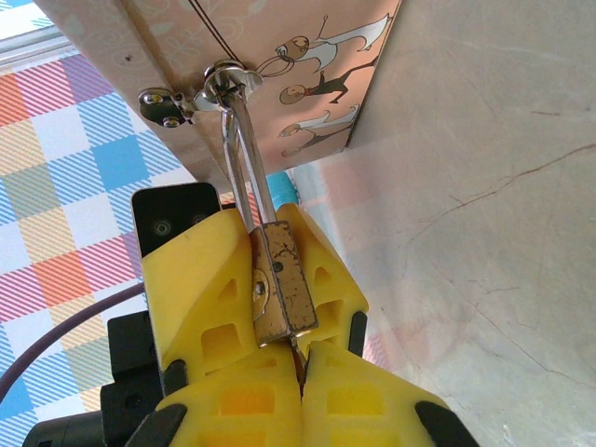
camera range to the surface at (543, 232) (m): 0.084
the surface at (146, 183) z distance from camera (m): 0.701
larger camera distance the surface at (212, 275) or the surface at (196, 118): surface at (196, 118)
